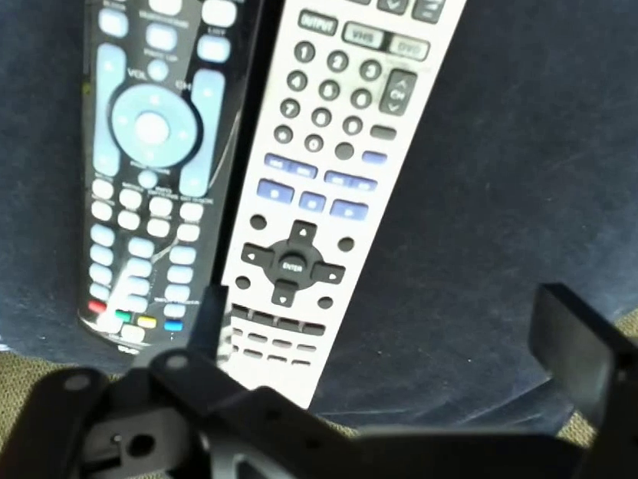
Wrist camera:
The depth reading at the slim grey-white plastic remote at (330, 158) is 19 cm.
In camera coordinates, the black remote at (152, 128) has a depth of 16 cm.
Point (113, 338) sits 21 cm from the camera.
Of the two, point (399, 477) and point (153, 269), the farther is point (153, 269).
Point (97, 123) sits 16 cm from the camera.
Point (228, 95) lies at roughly 16 cm from the camera.
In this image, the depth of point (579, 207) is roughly 23 cm.
